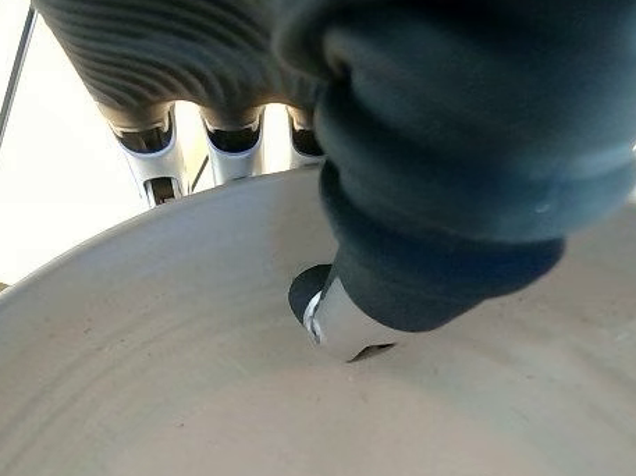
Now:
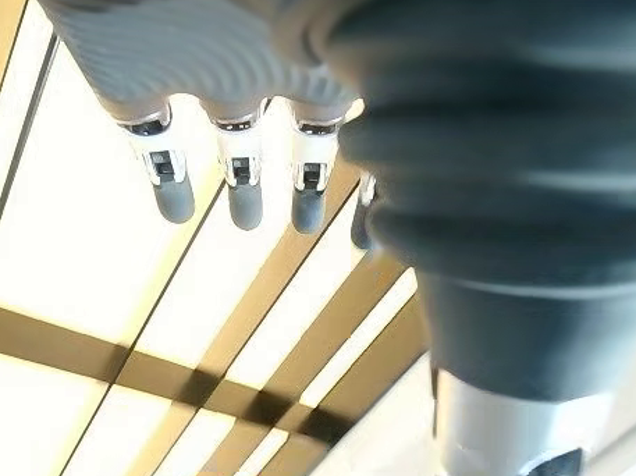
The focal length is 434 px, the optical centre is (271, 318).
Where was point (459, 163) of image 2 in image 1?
on the gripper
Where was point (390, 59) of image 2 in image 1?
on the gripper
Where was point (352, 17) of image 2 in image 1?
on the gripper
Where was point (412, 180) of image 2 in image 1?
on the gripper
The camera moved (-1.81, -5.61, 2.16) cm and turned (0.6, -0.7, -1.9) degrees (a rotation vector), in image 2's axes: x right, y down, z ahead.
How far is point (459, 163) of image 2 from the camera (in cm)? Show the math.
Same point in image 1: it moves with the camera, so can't triangulate
Estimated depth ~ 7.2 cm
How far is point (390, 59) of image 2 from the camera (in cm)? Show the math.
Same point in image 1: it moves with the camera, so can't triangulate
Estimated depth ~ 6.3 cm
